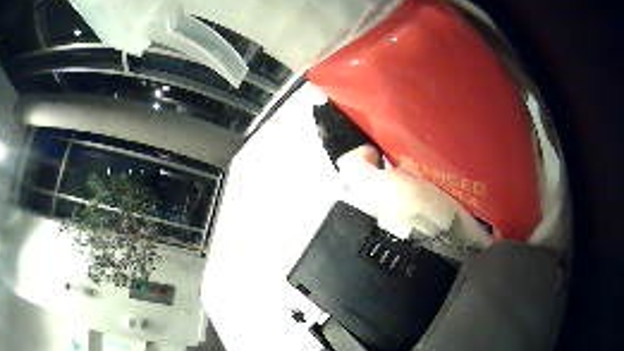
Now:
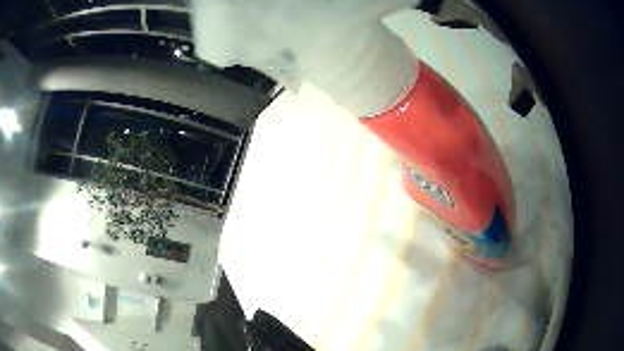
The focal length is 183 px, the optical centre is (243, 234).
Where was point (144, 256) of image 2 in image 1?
[127, 299]
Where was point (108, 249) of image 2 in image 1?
[91, 292]
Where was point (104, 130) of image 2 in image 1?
[85, 169]
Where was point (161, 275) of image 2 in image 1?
[146, 318]
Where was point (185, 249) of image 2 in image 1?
[169, 291]
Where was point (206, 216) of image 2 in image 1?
[190, 256]
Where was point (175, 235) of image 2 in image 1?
[158, 277]
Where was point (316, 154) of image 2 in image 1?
[290, 194]
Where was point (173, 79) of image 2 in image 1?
[152, 121]
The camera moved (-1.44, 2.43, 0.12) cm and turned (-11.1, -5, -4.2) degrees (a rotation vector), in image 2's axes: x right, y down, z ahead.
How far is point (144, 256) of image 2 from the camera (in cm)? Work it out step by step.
Match in image 1: (127, 299)
Lens distortion: too large to triangulate
Depth ≈ 282.1 cm
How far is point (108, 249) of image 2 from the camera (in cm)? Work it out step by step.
Match in image 1: (91, 292)
Lens distortion: too large to triangulate
Depth ≈ 260.5 cm
